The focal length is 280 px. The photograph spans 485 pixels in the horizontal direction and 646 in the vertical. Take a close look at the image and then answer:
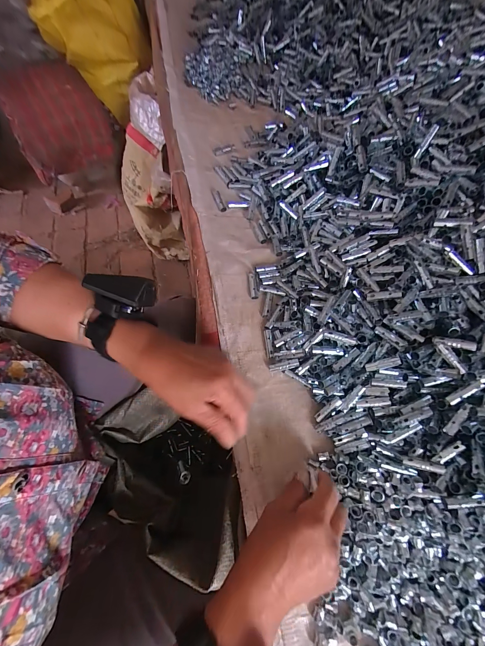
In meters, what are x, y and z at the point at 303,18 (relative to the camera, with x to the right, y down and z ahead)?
(0.123, -0.622, 0.584)

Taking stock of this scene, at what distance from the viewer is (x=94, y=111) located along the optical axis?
780 mm

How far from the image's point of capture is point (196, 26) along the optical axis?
0.54 m

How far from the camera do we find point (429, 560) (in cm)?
29.0

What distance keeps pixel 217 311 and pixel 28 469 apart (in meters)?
0.26

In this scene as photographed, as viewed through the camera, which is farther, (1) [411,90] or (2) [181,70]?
(2) [181,70]

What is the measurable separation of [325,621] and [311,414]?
196 millimetres

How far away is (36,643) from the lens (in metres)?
0.21

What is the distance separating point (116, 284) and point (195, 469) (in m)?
0.47

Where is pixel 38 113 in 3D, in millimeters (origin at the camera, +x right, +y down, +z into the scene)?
(-535, -548, 721)

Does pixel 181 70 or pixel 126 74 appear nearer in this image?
pixel 181 70

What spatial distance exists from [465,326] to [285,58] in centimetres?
61.3

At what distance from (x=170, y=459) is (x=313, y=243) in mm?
529

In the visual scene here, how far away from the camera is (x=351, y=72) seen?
22.64 inches

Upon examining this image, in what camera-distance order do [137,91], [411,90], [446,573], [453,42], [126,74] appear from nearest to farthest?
[446,573], [411,90], [453,42], [137,91], [126,74]

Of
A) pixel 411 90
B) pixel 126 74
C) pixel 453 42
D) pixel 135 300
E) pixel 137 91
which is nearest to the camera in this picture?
pixel 135 300

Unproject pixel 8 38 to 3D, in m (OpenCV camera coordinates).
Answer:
(-0.673, -0.815, 0.794)

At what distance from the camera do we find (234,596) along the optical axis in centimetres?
22.5

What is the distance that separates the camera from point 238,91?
0.55 meters

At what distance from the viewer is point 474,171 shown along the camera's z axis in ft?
1.17

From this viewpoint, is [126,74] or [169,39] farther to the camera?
[126,74]

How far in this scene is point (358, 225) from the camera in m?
0.41

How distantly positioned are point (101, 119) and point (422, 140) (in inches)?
32.93
